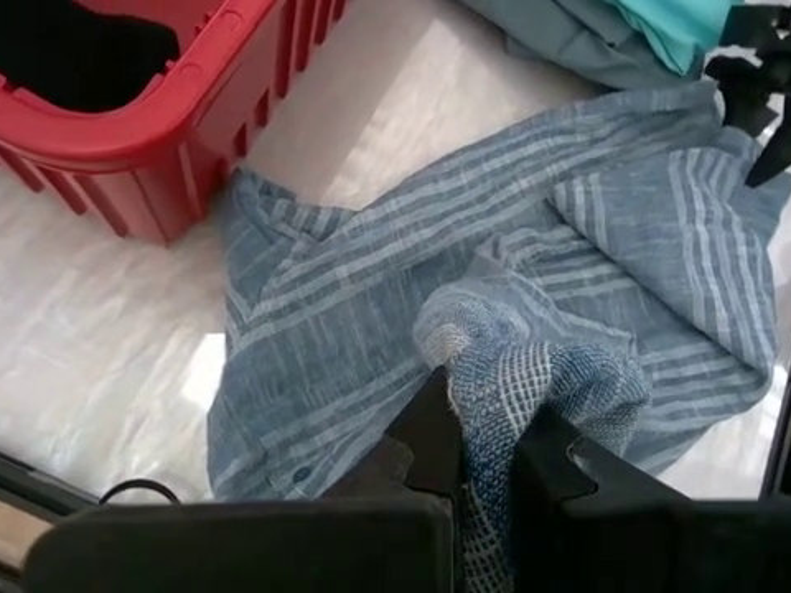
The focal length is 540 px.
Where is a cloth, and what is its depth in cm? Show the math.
Location: (552, 269)
Opposite edges: (210, 414), (772, 294)
Span in the image = sqrt((772 - 210)^2 + (414 - 294)^2) = 575 px
Actual span: about 45.4 cm
Distance = focal length * actual span / span in the image = 540 * 45.4 / 575 = 42.6 cm
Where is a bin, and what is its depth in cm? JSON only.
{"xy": [135, 162], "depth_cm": 21.7}
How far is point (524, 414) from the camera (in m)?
0.081
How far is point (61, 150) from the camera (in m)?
0.202
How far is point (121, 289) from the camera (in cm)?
38.8
